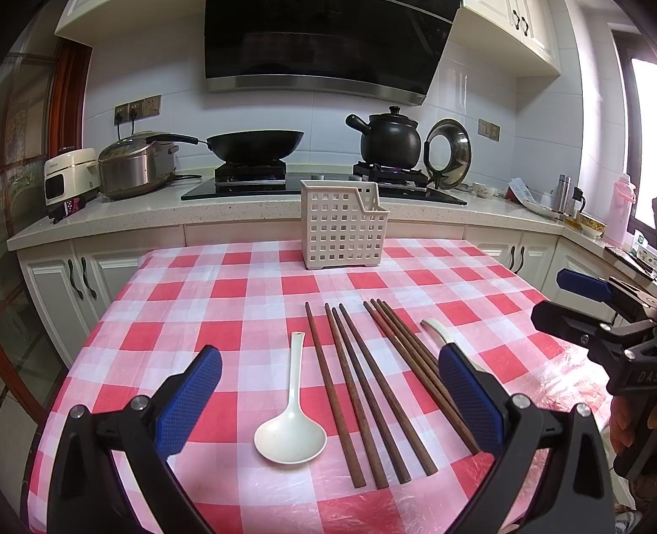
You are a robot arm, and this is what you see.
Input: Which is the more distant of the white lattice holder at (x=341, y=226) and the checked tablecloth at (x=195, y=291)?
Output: That's the white lattice holder.
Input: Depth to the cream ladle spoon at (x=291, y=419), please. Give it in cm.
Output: 19.5 cm, roughly.
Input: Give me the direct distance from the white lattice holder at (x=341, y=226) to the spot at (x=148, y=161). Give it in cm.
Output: About 67.8 cm apart.
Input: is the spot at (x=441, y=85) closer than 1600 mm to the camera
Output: yes
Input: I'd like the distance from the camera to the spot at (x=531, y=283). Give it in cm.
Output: Looks like 88.9 cm.
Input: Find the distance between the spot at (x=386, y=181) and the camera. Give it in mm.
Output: I'd estimate 792 mm.
